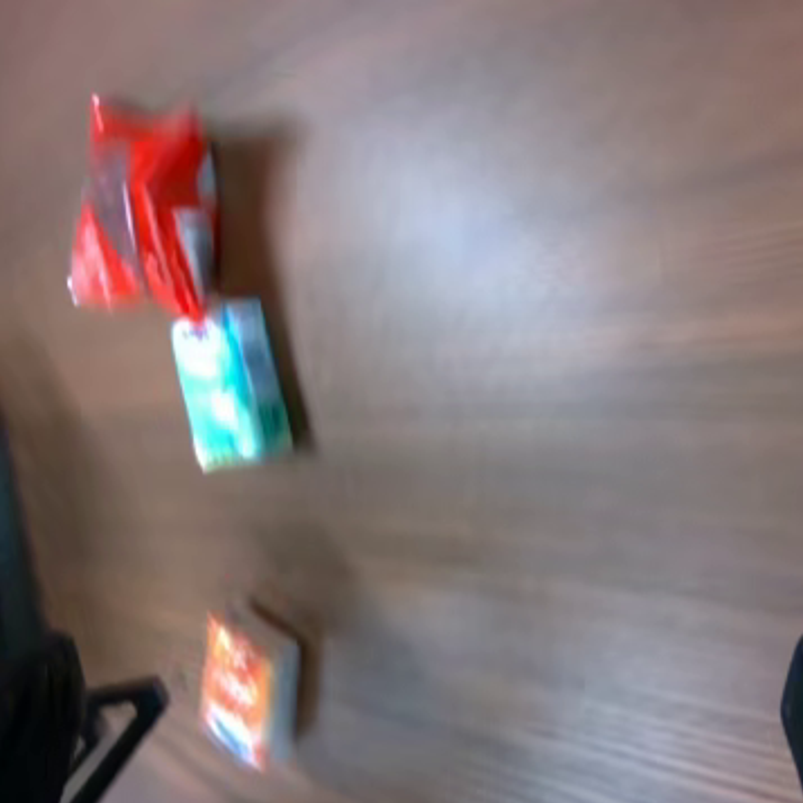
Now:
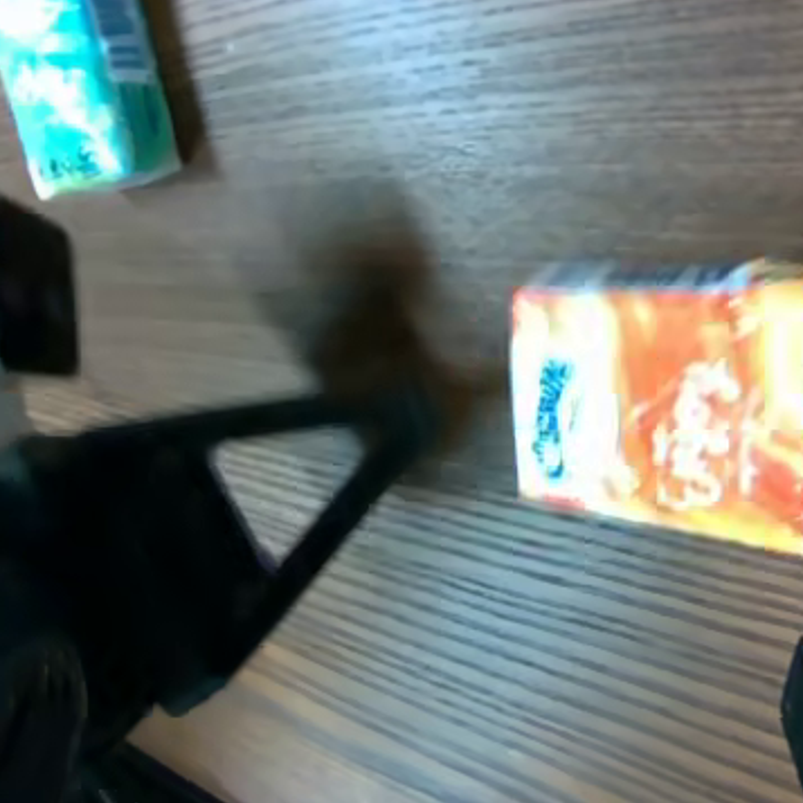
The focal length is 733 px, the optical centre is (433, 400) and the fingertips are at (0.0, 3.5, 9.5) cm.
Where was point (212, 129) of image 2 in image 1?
[315, 426]
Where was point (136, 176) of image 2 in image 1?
[265, 459]
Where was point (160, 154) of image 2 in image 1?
[281, 444]
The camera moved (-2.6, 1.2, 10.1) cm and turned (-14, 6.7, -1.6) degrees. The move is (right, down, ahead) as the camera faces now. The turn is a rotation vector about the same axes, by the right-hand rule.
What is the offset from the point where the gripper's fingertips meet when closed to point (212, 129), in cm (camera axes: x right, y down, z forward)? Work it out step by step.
Match in image 1: (315, 426)
Lens distortion: small
With the camera's turn undone = (315, 426) rotated by (14, -6.7, 1.6) degrees = (223, 238)
Disparity in y = 238 - 129 = 109 px
Pixels from centre = 238 - 400 = -162 px
Depth = (focal length * move down - pixels from centre * move ahead) / disparity = (733 * 1.2 - (-162) * 10.1) / 109 = (879.6 - (-1636.2)) / 109 = 2515.8 / 109 = 23.1 cm
Right of the camera = (x - centre x) * depth / focal length = (212 - 433) * 23.1 / 733 = -7.0 cm
Down from the camera = (y - centre y) * depth / focal length = (129 - 400) * 23.1 / 733 = -8.5 cm
Offset = (right, down, depth) - fingertips = (-7.0, -8.5, 23.1) - (0.0, 3.5, 9.5) = (-7.0, -12.0, 13.6) cm
Is that point where the fingertips would close? no
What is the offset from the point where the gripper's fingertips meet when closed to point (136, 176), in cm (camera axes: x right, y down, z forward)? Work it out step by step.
Match in image 1: (265, 459)
Lens distortion: small
With the camera's turn undone = (265, 459) rotated by (14, -6.7, 1.6) degrees = (170, 271)
Disparity in y = 271 - 176 = 95 px
Pixels from centre = 271 - 400 = -129 px
Depth = (focal length * move down - pixels from centre * move ahead) / disparity = (733 * 1.2 - (-129) * 10.1) / 95 = (879.6 - (-1302.9)) / 95 = 2182.5 / 95 = 23.0 cm
Right of the camera: about -9.4 cm
Down from the camera: about -7.1 cm
Offset = (right, down, depth) - fingertips = (-9.4, -7.1, 23.0) - (0.0, 3.5, 9.5) = (-9.4, -10.6, 13.5) cm
Is that point where the fingertips would close? no
